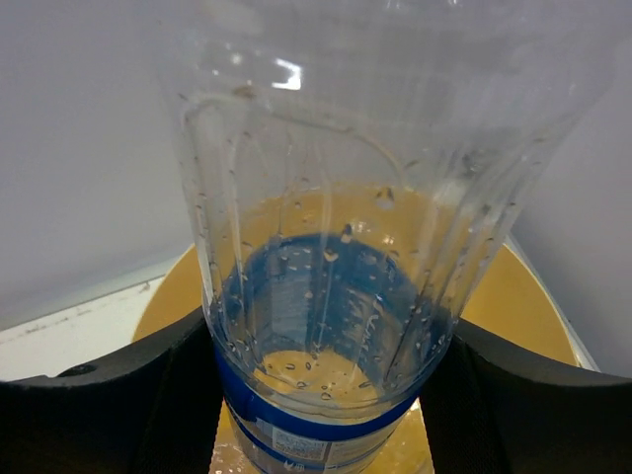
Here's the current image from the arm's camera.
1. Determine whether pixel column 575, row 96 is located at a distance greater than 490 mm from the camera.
No
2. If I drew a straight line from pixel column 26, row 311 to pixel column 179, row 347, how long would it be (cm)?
57.3 cm
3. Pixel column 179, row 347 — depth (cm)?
8.8 cm
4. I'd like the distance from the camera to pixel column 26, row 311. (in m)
0.520 m
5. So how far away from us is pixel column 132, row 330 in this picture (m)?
0.488 m
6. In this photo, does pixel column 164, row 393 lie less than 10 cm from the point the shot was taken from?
Yes
